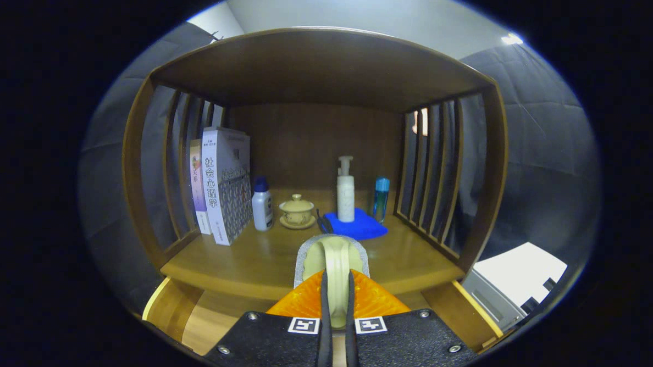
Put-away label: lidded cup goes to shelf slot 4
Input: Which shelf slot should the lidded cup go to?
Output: Slot 4
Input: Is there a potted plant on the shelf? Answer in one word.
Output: No
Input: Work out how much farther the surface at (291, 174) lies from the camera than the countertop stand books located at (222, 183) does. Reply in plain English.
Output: The surface at (291, 174) sits 19.8 cm further back.
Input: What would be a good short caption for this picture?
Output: Gripper facing a wooden shelf of household items
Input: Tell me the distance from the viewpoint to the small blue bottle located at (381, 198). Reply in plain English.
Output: Roughly 42.4 cm from the viewpoint.
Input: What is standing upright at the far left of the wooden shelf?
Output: Two thick books
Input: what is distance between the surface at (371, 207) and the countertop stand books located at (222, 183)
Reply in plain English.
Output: That's roughly 41.1 cm.
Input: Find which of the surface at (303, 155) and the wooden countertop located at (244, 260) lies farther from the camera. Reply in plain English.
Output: That would be the surface at (303, 155).
